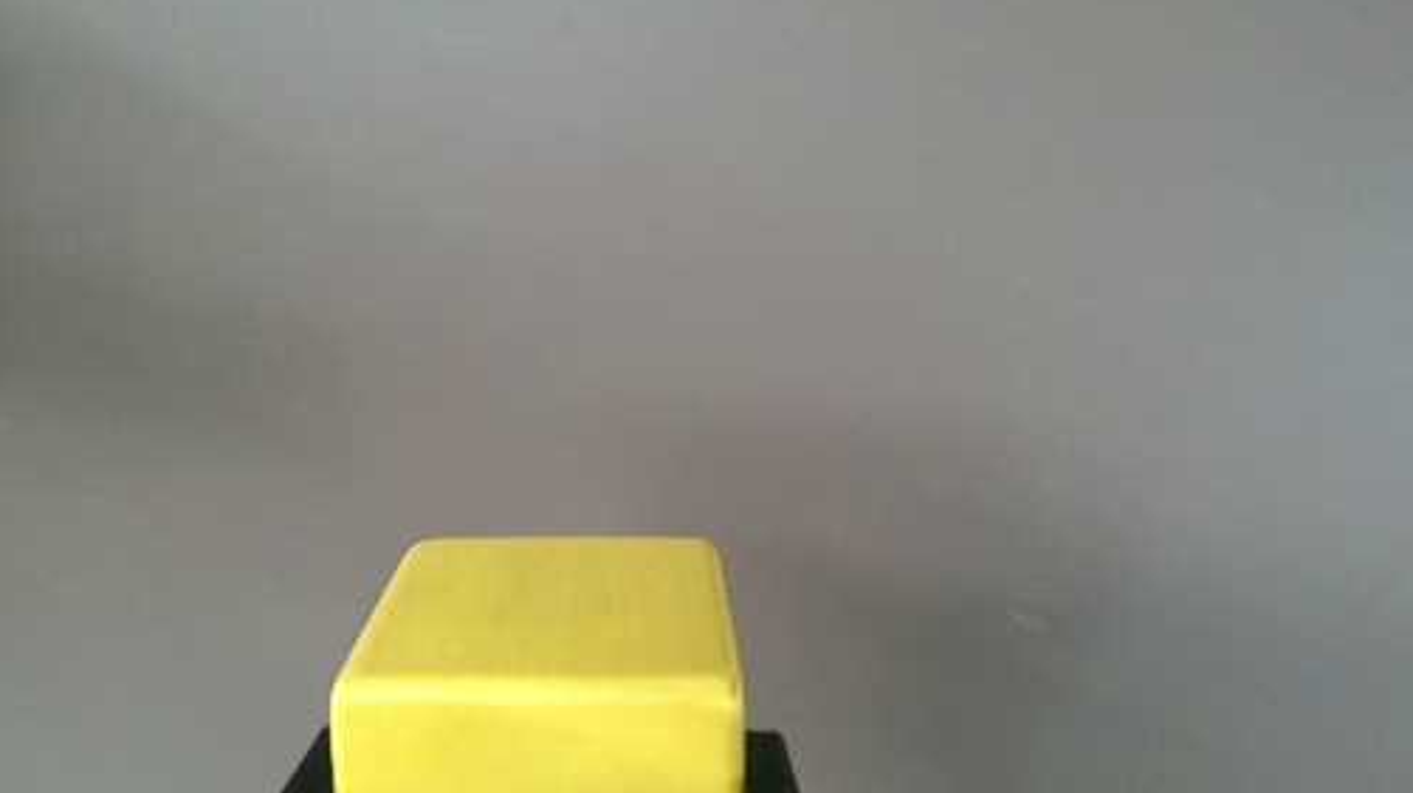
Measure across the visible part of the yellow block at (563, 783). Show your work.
Physical span ≈ 4.9 cm
Endpoints: (337, 783), (740, 783)
Apparent span = 740 − 337 = 403 px
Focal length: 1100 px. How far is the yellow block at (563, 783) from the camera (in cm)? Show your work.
Depth = focal length × physical span ÷ apparent span = 1100 × 4.9 ÷ 403 = 13.4 cm
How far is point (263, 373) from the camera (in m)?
0.396
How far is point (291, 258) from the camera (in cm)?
38.6
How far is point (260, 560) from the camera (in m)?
0.411
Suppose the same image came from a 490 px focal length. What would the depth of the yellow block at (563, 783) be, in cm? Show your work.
Depth = focal length × physical span ÷ apparent span = 490 × 4.9 ÷ 403 = 6.0 cm
